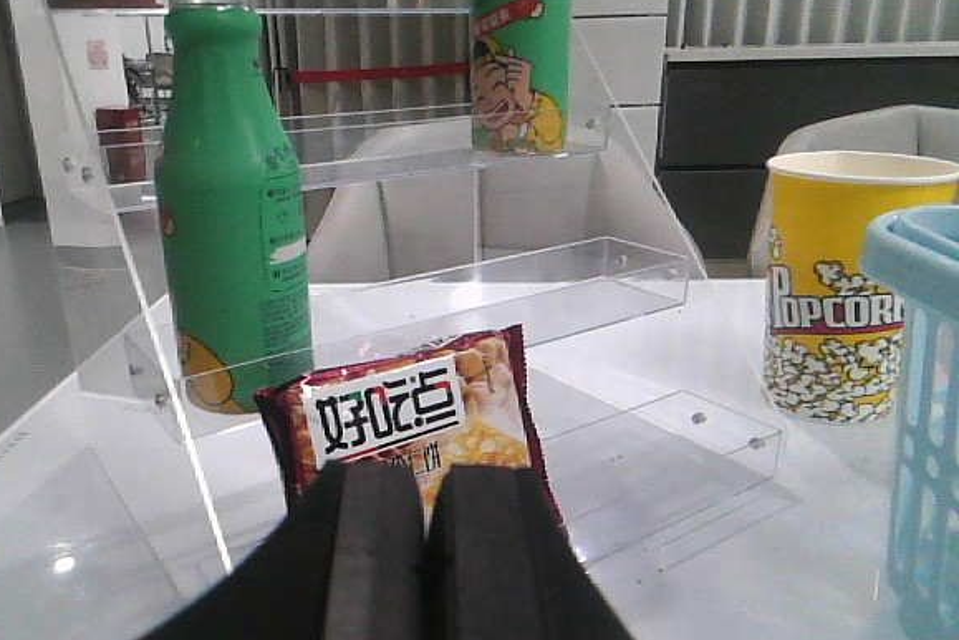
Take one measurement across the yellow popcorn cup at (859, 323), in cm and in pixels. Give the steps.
True span ~ 19.7 cm
Endpoints: (859, 422), (861, 151)
Apparent span = sqrt((861 - 859)**2 + (422 - 151)**2) = 271 px
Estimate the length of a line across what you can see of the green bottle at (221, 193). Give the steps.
True span ~ 6.4 cm
Endpoints: (157, 199), (302, 187)
Apparent span = sqrt((302 - 157)**2 + (199 - 187)**2) = 145 px
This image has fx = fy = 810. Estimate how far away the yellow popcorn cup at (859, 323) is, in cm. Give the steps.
Distance from the camera = focal length * true span / apparent span = 810 * 19.7 / 271 = 58.9 cm
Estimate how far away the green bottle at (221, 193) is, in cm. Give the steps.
Distance from the camera = focal length * true span / apparent span = 810 * 6.4 / 145 = 35.8 cm
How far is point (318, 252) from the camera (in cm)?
99.2
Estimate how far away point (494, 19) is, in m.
0.518
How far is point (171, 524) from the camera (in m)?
0.484
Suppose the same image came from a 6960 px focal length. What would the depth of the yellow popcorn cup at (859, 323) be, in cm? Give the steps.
Distance from the camera = focal length * true span / apparent span = 6960 * 19.7 / 271 = 505.9 cm
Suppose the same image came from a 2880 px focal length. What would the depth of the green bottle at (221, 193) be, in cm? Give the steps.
Distance from the camera = focal length * true span / apparent span = 2880 * 6.4 / 145 = 127.1 cm
